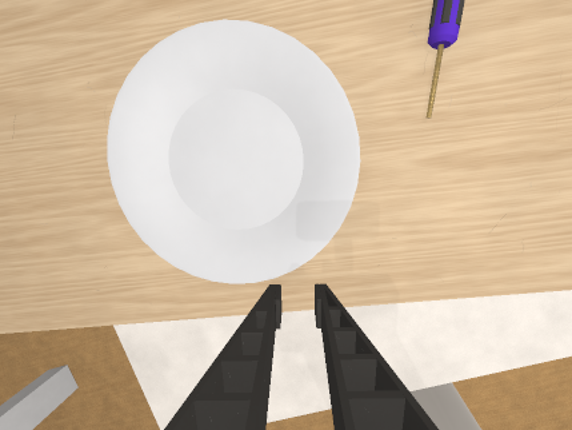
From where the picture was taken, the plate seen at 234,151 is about 22 cm away.
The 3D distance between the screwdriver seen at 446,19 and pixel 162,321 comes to 34 cm.
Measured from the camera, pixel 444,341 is 23 cm away.
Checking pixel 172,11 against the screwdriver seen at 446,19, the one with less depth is the screwdriver seen at 446,19.
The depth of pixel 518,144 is 20 cm.
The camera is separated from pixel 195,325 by 26 cm.
